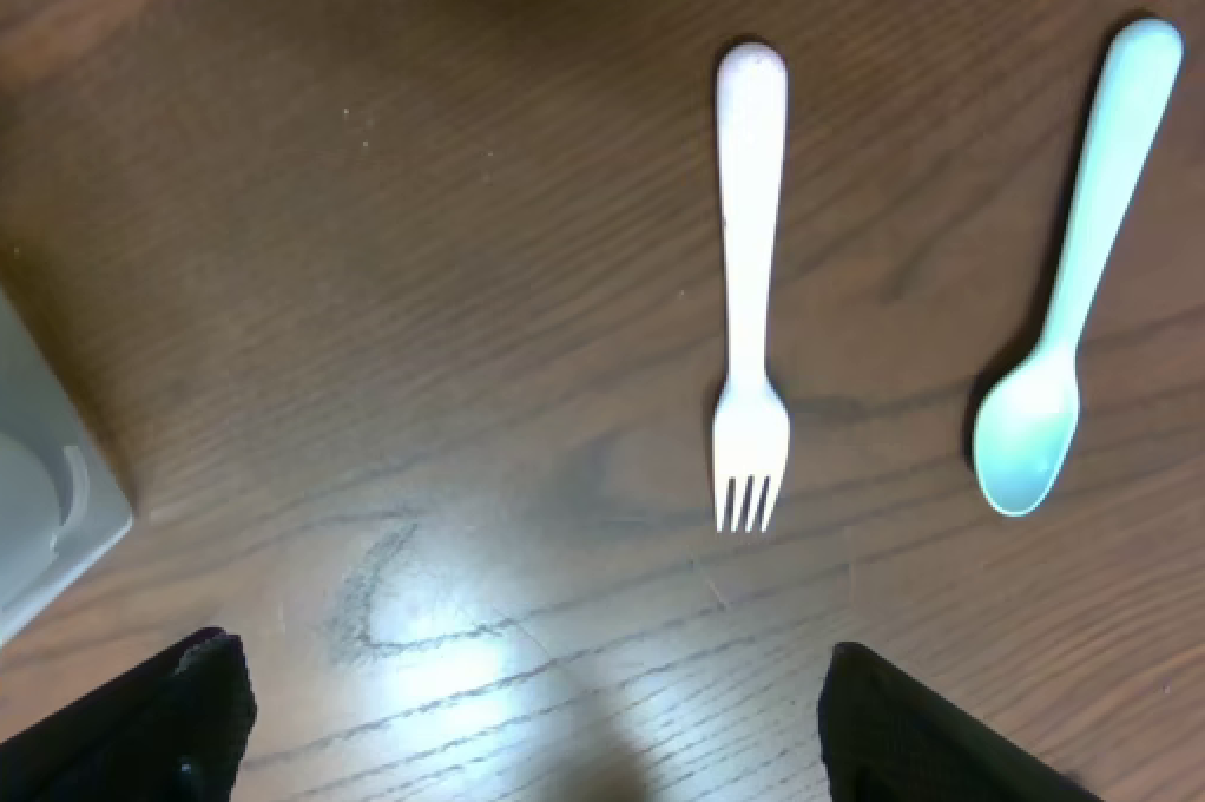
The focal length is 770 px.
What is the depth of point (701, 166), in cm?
24.6
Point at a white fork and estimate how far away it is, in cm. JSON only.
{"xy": [748, 279], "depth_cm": 25.0}
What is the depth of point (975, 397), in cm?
26.1
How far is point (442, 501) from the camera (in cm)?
26.8
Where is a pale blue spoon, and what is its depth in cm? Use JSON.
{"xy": [1062, 305], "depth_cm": 24.6}
